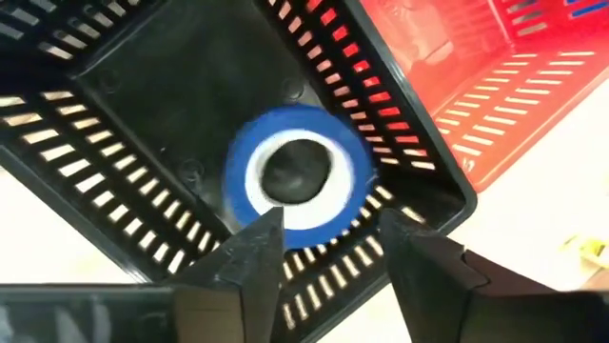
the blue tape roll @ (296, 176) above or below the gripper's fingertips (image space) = above
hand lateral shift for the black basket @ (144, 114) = 8.4 centimeters to the left
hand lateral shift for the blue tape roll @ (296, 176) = 1.5 centimeters to the left
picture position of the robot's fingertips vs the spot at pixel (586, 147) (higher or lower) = lower
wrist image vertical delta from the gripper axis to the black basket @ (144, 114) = 3.3 centimeters up
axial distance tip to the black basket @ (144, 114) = 4.4 centimeters
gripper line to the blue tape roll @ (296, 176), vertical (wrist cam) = 0.4 centimeters up
